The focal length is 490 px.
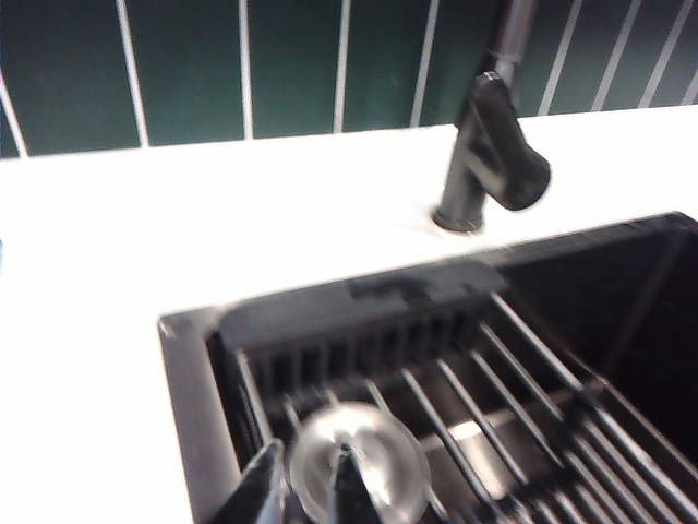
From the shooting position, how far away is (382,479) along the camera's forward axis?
0.29 metres

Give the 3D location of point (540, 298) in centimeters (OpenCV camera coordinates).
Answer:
(16.1, 3.1, 43.9)

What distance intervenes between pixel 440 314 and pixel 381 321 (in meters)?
0.05

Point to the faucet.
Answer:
(491,152)

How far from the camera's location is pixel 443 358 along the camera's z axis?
392mm

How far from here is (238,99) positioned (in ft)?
1.23

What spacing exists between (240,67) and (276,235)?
0.416 ft

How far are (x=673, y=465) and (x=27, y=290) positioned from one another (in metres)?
0.59

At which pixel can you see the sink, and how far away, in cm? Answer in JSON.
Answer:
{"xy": [197, 383], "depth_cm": 26.9}

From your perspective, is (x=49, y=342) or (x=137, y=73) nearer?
(x=49, y=342)

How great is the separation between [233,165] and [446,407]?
0.25m

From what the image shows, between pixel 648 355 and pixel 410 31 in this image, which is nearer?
pixel 410 31

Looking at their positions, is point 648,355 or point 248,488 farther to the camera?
point 648,355

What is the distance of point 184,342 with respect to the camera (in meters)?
0.29

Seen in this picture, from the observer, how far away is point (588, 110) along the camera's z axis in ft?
1.78

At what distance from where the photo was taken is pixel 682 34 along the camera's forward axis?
1.752 ft

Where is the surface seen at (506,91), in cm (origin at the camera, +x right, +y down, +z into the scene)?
(8.8, -10.2, 29.5)

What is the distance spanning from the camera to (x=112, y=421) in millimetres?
251

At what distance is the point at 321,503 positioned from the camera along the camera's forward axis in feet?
0.93
